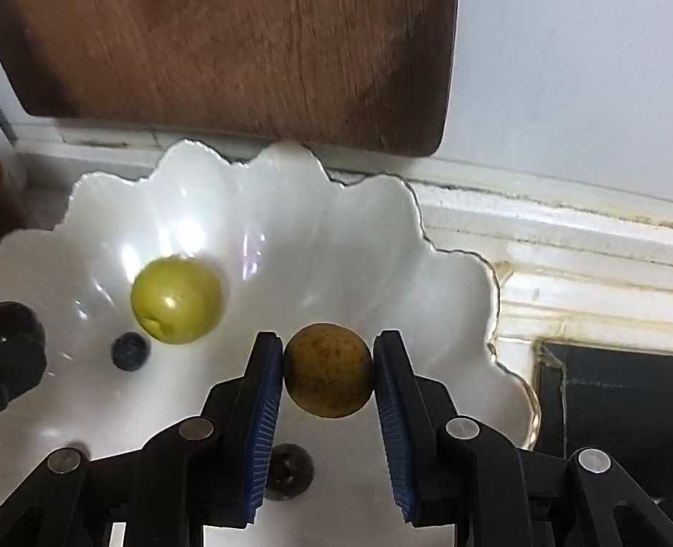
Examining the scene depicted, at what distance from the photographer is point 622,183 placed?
202 millimetres

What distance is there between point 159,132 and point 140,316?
0.419 feet

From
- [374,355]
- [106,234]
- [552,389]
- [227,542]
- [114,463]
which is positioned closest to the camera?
[114,463]

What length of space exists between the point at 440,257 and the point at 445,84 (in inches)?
3.03

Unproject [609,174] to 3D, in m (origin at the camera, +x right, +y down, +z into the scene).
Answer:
(0.145, -0.048, 0.200)

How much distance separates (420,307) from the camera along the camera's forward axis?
209 mm

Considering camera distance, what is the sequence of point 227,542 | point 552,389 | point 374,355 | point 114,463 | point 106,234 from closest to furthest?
1. point 114,463
2. point 374,355
3. point 227,542
4. point 552,389
5. point 106,234

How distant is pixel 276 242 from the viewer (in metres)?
0.249

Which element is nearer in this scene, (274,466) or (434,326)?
(274,466)

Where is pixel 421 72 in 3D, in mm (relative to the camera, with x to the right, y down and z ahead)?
(31, -72, 149)

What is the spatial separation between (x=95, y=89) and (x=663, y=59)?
281mm

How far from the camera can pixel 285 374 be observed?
12.0cm

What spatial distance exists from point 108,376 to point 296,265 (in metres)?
0.127

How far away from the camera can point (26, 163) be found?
1.032 ft

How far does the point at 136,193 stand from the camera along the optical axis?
9.33 inches

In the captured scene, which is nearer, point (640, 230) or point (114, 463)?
point (114, 463)

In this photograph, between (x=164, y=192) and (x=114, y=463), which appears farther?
(x=164, y=192)

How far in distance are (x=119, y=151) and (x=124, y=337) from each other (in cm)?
14.1

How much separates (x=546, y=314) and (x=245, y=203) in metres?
0.184

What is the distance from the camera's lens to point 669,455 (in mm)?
177

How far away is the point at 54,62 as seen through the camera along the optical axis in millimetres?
190

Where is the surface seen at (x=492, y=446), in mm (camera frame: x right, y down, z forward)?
(29, 32, 75)

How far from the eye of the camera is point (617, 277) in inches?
9.36
